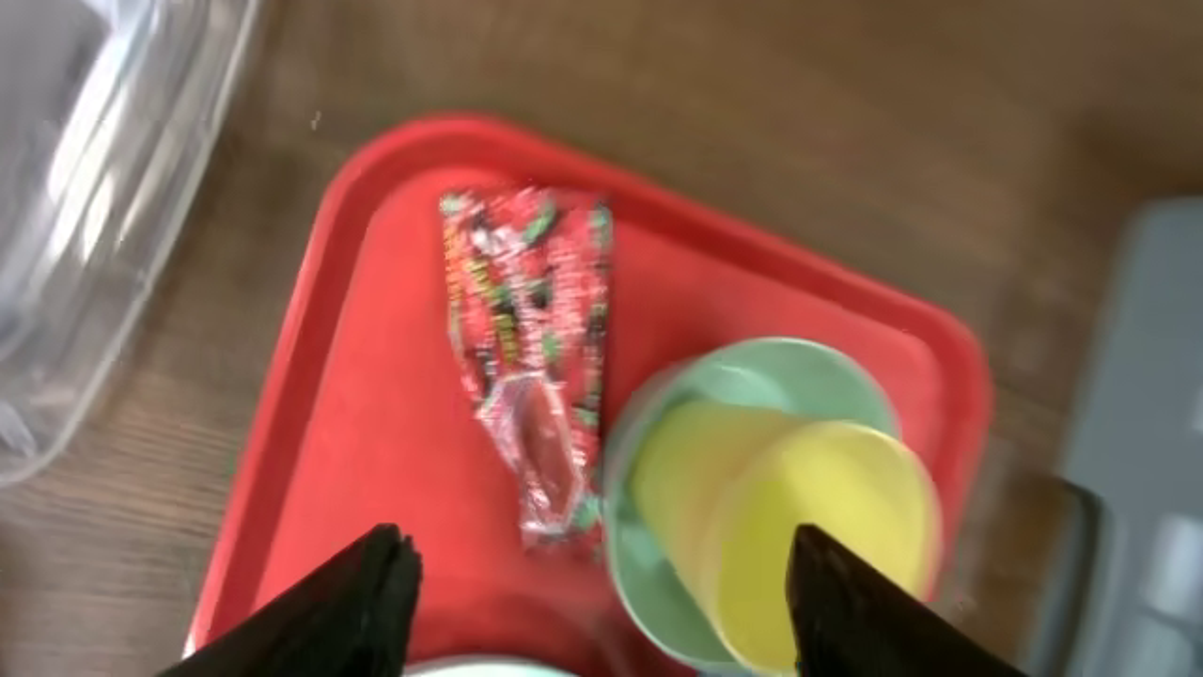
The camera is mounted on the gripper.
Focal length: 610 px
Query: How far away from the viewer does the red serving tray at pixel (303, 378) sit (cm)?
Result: 19.9
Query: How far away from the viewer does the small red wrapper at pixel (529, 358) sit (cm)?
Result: 21.9
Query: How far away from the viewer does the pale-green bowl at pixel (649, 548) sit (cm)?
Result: 21.3
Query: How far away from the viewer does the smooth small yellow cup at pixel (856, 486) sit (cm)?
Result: 18.1
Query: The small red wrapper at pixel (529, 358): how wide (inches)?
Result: 2.0
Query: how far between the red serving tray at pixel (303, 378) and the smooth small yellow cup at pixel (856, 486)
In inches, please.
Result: 7.0
